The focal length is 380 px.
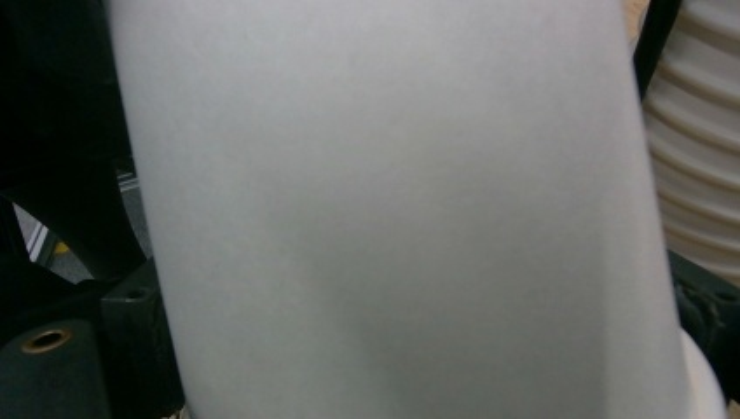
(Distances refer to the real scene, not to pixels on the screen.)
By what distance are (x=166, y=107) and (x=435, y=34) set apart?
0.042 meters

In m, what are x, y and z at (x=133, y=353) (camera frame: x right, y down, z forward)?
(-0.041, 0.025, 0.066)

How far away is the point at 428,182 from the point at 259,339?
1.47 inches

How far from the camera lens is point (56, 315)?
8.30 inches

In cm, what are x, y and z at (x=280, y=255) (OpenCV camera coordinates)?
(-1.4, 0.7, 5.9)

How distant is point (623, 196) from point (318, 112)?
0.049 metres

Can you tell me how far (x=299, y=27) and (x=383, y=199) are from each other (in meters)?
0.028

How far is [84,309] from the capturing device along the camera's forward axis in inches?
8.73

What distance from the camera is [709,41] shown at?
0.312 ft

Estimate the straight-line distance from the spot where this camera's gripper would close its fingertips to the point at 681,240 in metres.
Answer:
0.095

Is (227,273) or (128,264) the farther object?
(128,264)

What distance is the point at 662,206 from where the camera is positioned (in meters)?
0.123

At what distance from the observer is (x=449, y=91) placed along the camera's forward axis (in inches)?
2.15

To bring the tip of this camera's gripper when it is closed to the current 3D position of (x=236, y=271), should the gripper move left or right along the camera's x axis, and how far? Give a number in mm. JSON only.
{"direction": "left", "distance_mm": 30}

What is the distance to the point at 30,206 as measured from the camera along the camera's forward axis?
36.8 cm

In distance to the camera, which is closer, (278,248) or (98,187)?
(278,248)

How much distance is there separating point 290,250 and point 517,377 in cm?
4.1

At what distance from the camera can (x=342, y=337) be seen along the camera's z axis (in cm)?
6.0

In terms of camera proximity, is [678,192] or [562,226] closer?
[562,226]

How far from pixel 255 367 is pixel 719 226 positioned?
136 millimetres

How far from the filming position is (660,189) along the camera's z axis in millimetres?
121

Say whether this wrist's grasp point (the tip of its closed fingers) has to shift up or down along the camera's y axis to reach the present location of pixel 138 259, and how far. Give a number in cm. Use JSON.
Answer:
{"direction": "down", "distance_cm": 5.1}

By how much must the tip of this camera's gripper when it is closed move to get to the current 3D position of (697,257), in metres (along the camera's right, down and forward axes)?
(0.099, 0.007, 0.011)

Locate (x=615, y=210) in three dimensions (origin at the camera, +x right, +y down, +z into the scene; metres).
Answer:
(0.038, 0.000, 0.059)

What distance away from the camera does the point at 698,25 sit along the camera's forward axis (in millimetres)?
96

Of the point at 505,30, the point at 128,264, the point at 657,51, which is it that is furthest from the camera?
the point at 128,264

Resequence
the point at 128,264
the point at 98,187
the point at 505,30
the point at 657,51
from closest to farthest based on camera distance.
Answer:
the point at 505,30, the point at 657,51, the point at 98,187, the point at 128,264
